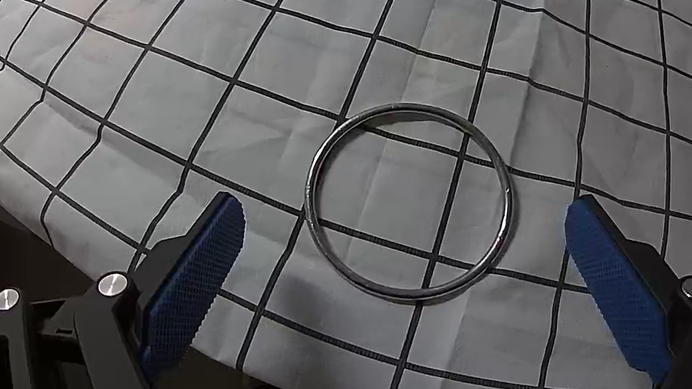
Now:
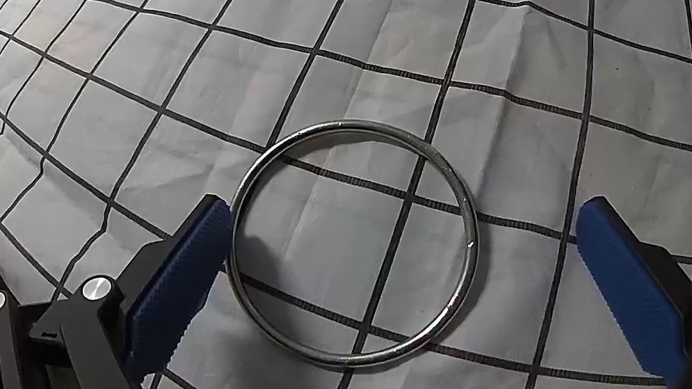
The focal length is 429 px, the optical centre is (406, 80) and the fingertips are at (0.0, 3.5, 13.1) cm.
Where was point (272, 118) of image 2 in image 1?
[343, 91]
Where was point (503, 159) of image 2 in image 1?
[529, 128]
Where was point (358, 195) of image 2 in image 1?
[422, 155]
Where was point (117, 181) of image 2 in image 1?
[194, 145]
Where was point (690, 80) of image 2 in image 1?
[661, 79]
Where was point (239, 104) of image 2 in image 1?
[311, 78]
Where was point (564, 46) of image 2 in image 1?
[569, 46]
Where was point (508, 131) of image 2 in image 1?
[532, 108]
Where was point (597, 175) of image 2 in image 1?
[593, 145]
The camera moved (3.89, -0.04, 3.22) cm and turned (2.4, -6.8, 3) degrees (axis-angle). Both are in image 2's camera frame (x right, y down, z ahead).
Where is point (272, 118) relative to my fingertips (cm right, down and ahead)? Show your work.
Same point in image 1: (343, 91)
Lens distortion: small
Without the rotation = (343, 91) rotated by (-2.4, 6.8, -3) degrees = (395, 111)
Shift in x = 395 - 272 = 123 px
Pixels from centre = 395 - 406 = -11 px
Depth = (focal length · move right - pixels from centre · move ahead) / shift = (429 · 3.89 - (-11) · 3.22) / 123 = (1668.81 - (-35.42)) / 123 = 1704.23 / 123 = 13.9 cm
Right of the camera ≈ -4.5 cm
Down from the camera ≈ 1.3 cm
Offset = (right, down, depth) - fingertips = (-4.5, 1.3, 13.9) - (0.0, 3.5, 13.1) = (-4.5, -2.2, 0.8) cm
Would closing now pinch that exact spot? no
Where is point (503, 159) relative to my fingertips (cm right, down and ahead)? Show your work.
Same point in image 1: (529, 128)
Lens distortion: small
Without the rotation = (529, 128) rotated by (-2.4, 6.8, -3) degrees = (590, 141)
Shift in x = 590 - 503 = 87 px
Pixels from centre = 590 - 406 = 184 px
Depth = (focal length · move right - pixels from centre · move ahead) / shift = (429 · 3.89 - 184 · 3.22) / 87 = (1668.81 - 592.48) / 87 = 1076.33 / 87 = 12.4 cm
Right of the camera = (x - centre x) · depth / focal length = (503 - 406) · 12.4 / 429 = 2.8 cm
Down from the camera = (y - centre y) · depth / focal length = (159 - 80) · 12.4 / 429 = 2.3 cm
Offset = (right, down, depth) - fingertips = (2.8, 2.3, 12.4) - (0.0, 3.5, 13.1) = (2.8, -1.2, -0.7) cm
Would closing now pinch that exact spot? maybe
